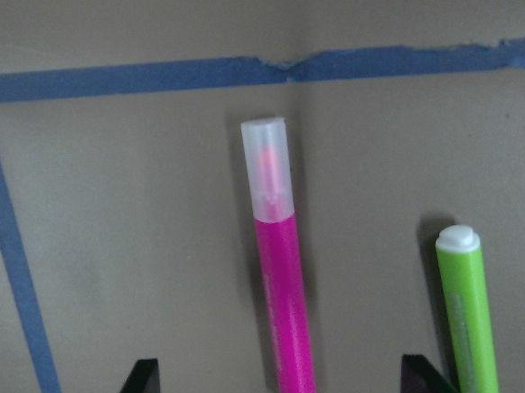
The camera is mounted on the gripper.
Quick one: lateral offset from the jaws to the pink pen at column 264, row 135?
0.6 centimeters to the left
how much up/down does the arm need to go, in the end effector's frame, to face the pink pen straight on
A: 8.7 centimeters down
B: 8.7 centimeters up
B: 8.7 centimeters up
